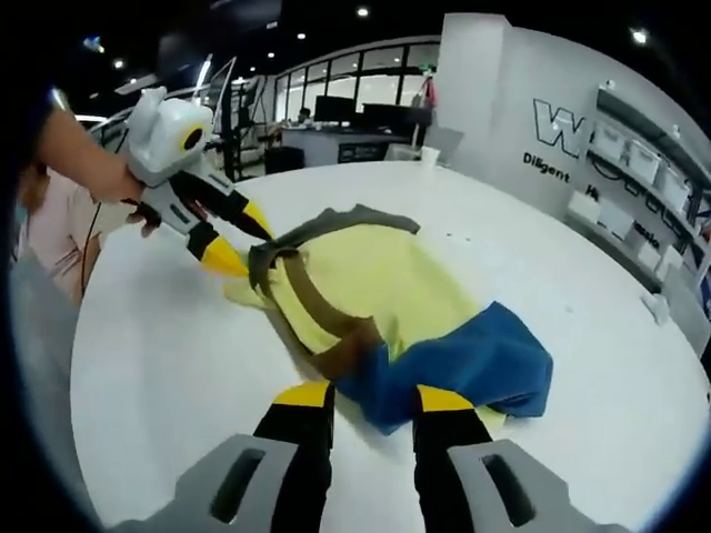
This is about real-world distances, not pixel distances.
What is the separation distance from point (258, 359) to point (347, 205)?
1.055ft

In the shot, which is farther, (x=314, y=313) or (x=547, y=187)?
(x=547, y=187)

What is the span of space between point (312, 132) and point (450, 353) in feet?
7.96

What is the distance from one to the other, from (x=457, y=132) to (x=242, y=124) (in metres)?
2.52

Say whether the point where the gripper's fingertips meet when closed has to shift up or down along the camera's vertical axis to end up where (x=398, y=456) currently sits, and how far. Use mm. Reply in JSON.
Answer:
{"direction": "down", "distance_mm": 61}

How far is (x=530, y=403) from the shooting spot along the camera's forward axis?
0.410ft

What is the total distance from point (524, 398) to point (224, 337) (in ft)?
0.81

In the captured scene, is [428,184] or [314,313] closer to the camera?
[314,313]

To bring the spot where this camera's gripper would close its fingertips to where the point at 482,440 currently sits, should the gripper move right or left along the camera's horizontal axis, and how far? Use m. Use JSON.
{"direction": "right", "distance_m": 0.026}

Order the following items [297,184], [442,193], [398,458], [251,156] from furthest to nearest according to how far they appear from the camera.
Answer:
[251,156] → [442,193] → [297,184] → [398,458]

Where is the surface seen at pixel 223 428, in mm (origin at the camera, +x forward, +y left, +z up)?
(114, 100, -104)

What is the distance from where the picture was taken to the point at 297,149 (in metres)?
2.15

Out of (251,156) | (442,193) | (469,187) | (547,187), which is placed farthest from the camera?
(251,156)

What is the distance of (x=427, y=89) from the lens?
1814mm

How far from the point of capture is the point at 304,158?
7.163 ft

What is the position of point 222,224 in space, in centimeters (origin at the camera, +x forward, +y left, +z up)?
(32.8, 24.3, 8.8)

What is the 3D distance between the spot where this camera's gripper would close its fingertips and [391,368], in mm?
7

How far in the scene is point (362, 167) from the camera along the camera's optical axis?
0.69 meters

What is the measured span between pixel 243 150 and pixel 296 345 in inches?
179.58

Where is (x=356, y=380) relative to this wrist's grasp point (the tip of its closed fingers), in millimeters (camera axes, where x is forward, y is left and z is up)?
(4, 19, -6)

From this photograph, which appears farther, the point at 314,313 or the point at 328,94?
the point at 328,94

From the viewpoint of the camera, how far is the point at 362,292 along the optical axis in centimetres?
20.7

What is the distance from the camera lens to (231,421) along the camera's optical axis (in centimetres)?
12.0

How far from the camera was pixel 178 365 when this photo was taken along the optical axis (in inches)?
5.50

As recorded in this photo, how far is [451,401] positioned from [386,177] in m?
0.62

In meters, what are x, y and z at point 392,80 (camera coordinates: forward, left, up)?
(2.766, -0.375, 3.168)

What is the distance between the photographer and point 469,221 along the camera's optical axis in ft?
1.42
